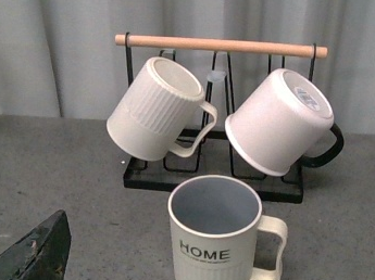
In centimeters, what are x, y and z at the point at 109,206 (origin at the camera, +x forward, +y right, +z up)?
(53.1, -9.4, -8.1)

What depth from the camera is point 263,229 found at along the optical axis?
378 mm

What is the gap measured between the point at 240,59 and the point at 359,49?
187 millimetres

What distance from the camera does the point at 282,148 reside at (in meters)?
0.459

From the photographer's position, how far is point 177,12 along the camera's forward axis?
24.77 inches

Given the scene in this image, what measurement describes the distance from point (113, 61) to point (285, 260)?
0.377 meters

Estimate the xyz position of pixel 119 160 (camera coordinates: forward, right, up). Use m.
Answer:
(0.610, -0.095, -0.029)

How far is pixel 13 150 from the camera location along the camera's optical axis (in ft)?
2.083

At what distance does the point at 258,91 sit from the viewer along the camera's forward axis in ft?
1.548

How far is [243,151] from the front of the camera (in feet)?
1.551

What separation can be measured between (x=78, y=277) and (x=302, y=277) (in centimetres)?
22.5

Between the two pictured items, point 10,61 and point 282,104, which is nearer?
point 282,104

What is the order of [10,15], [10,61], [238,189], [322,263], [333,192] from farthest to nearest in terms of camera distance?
[10,61] > [10,15] > [333,192] > [322,263] > [238,189]

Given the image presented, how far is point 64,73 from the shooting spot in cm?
69.0

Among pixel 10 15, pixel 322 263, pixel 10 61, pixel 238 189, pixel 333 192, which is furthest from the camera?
pixel 10 61

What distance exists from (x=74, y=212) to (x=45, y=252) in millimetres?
453

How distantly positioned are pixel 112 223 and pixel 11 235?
0.364 ft

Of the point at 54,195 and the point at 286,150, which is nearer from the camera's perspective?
the point at 286,150

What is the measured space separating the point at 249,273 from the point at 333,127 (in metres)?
0.187

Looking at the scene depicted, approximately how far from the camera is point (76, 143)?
647 millimetres

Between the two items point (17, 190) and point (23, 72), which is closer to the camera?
point (17, 190)

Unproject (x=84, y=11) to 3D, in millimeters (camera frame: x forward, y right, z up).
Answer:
(620, -148, 185)

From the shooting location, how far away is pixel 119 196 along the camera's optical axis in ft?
1.800
